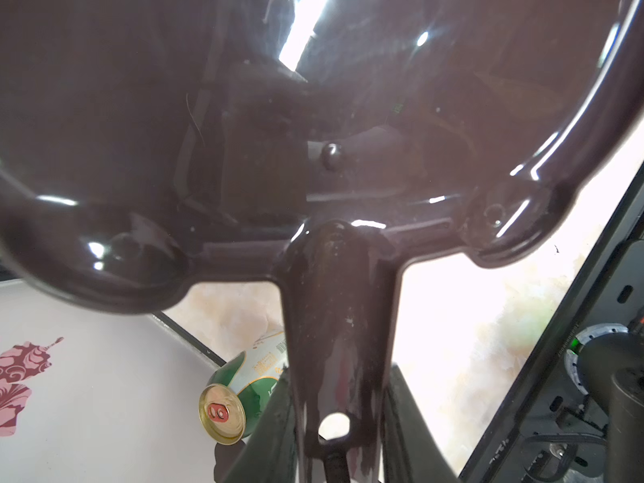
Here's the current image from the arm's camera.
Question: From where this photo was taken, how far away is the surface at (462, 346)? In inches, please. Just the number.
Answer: 11.1

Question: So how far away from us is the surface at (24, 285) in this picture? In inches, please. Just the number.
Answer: 18.9

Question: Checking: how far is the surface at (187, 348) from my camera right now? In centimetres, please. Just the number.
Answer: 49.0

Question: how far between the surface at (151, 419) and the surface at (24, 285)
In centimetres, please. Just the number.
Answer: 32.6

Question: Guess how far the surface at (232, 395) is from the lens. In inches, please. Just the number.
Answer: 10.2

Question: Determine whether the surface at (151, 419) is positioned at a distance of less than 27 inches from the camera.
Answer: Yes.

